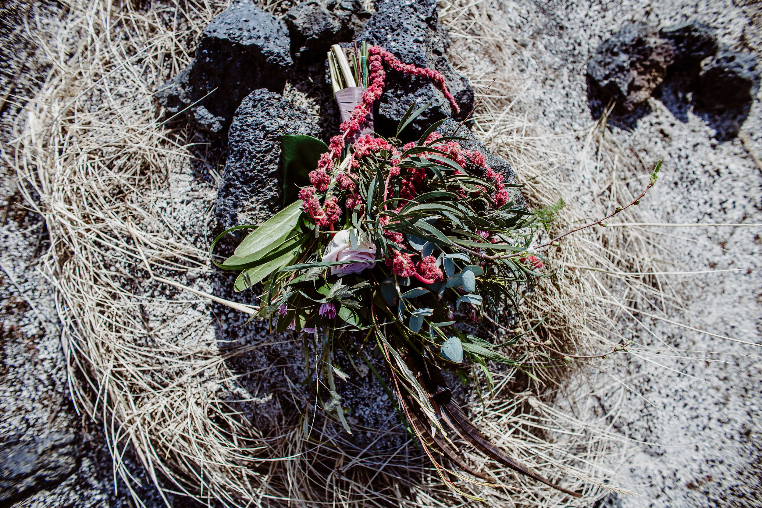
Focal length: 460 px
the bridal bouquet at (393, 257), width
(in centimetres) approximately 44 cm
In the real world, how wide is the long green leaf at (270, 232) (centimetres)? approximately 3 cm
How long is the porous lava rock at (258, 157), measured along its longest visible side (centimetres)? approximately 18 cm
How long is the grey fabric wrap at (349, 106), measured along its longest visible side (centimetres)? approximately 7 cm
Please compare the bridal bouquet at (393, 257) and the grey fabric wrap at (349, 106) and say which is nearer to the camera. the bridal bouquet
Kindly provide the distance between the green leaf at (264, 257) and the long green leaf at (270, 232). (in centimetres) approximately 3 cm
